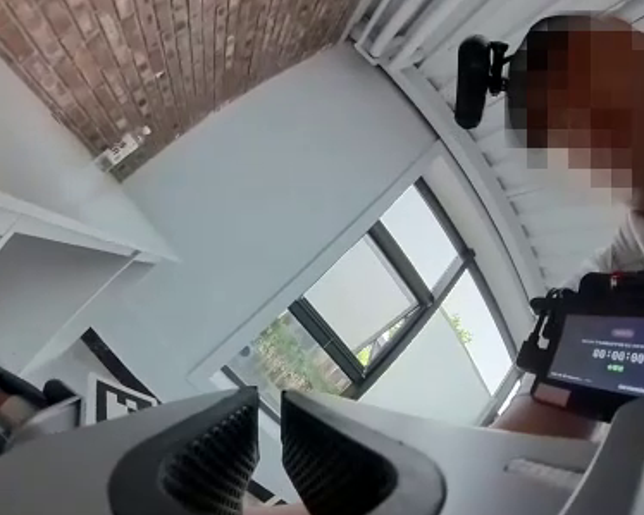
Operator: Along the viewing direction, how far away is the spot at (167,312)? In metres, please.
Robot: 1.202 metres
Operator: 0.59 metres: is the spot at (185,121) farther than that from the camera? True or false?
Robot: True
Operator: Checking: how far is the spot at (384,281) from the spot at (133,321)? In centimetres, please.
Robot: 183.5 centimetres
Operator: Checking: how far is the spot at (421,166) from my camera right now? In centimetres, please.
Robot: 189.0 centimetres
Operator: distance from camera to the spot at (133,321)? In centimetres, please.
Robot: 112.3 centimetres
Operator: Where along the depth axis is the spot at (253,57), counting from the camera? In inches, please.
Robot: 45.8 inches
